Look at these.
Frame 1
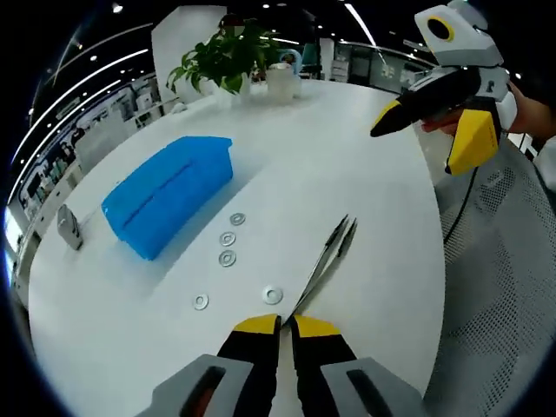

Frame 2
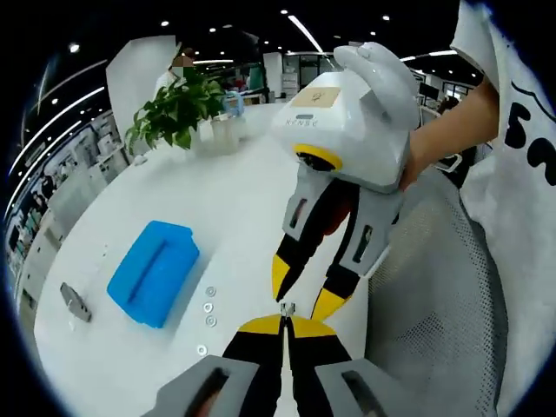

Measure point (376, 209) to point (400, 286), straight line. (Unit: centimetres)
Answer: approximately 18.3 cm
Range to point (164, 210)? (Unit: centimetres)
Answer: approximately 39.2 cm
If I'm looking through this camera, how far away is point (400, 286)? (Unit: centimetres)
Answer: approximately 22.1 cm
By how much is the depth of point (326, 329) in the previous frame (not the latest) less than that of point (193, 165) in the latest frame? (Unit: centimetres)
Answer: 46.6 cm
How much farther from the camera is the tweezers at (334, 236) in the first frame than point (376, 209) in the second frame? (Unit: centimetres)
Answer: 5.3 cm
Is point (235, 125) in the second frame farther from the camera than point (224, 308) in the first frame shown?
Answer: yep
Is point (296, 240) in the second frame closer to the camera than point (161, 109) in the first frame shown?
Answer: yep
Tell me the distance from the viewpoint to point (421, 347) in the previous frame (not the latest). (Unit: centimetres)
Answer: approximately 9.3 cm
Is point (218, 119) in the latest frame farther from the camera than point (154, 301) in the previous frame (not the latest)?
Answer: yep
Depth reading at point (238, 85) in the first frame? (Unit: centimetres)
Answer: approximately 43.2 cm
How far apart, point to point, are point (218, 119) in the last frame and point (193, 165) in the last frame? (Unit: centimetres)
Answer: approximately 18.0 cm
